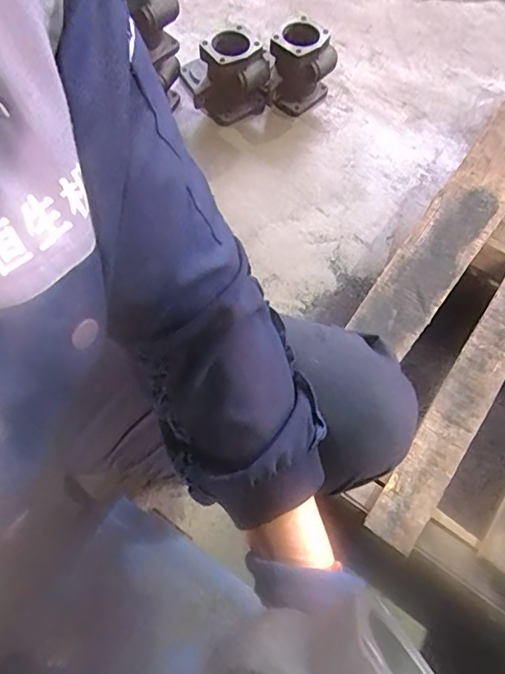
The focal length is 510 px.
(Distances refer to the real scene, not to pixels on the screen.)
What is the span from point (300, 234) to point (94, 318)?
746mm

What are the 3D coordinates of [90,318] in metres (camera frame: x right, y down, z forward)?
(-0.077, -0.009, 0.242)

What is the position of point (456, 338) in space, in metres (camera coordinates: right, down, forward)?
(0.336, 0.003, 0.850)

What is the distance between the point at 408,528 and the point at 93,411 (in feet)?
1.337

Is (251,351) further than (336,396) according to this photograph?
No

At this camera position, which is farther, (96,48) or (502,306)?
(502,306)

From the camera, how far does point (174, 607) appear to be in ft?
1.849

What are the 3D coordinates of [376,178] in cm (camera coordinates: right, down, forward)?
(24.3, -31.1, 100.9)

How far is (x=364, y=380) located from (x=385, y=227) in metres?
0.640

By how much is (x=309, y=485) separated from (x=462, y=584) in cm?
38.6

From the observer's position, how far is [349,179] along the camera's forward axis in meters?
1.002

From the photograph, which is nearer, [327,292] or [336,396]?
[336,396]

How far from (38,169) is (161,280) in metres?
0.108

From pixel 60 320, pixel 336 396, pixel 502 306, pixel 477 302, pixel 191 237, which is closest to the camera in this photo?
pixel 60 320

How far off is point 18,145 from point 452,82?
3.911 ft

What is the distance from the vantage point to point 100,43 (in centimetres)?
19.2

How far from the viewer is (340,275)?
91.0 cm

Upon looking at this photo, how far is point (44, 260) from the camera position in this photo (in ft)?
0.683

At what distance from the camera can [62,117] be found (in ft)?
0.605

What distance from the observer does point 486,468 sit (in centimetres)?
77.9

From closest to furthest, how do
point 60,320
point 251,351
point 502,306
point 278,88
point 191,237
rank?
point 60,320, point 191,237, point 251,351, point 502,306, point 278,88

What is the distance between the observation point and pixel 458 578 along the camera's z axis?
613mm

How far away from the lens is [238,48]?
38.02 inches
